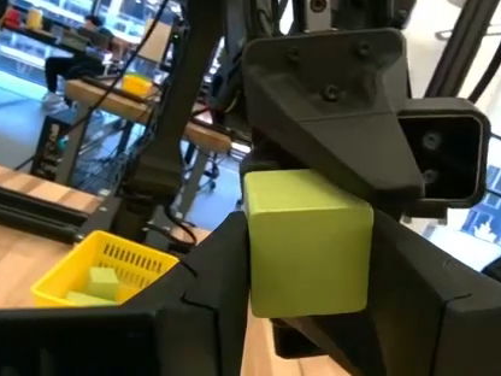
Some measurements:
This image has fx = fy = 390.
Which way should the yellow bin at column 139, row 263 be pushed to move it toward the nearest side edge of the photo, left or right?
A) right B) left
B) left
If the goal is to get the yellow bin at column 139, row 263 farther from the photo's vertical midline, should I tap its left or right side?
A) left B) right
B) right
